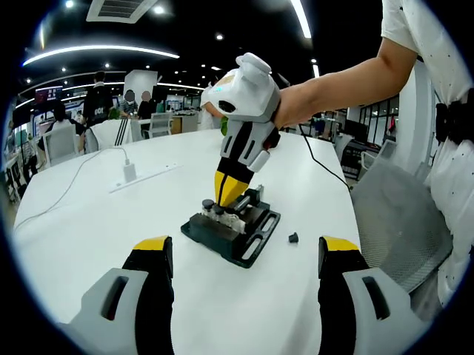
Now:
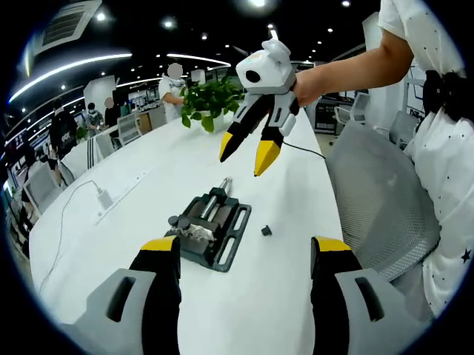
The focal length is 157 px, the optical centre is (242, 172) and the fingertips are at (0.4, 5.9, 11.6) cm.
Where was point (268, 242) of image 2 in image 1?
[294, 249]
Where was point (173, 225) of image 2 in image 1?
[206, 207]
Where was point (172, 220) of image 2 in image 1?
[207, 202]
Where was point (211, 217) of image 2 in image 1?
[242, 213]
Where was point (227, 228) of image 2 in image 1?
[256, 227]
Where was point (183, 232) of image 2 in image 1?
[214, 217]
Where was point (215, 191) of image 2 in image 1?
[251, 191]
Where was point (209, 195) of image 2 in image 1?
[244, 195]
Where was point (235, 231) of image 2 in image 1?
[263, 232]
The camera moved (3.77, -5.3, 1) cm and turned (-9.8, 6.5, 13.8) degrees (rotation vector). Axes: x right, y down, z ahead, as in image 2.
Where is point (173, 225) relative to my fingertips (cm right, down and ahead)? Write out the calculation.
Match in image 1: (206, 207)
Lens distortion: too large to triangulate
Estimated depth ~ 21.5 cm
Right of the camera ~ -10.7 cm
Down from the camera ~ 8.1 cm
From the fingertips = (right, down, depth) - fingertips = (-10.7, 8.1, 21.5) - (0.4, 5.9, 11.6) = (-11.1, 2.2, 9.9) cm
Is that point where the fingertips would close? no
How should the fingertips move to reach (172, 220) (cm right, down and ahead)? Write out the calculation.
Match in image 1: (207, 202)
Lens distortion: too large to triangulate
Estimated depth ~ 21.9 cm
Right of the camera ~ -10.9 cm
Down from the camera ~ 7.4 cm
From the fingertips = (right, down, depth) - fingertips = (-10.9, 7.4, 21.9) - (0.4, 5.9, 11.6) = (-11.3, 1.5, 10.3) cm
Is that point where the fingertips would close? no
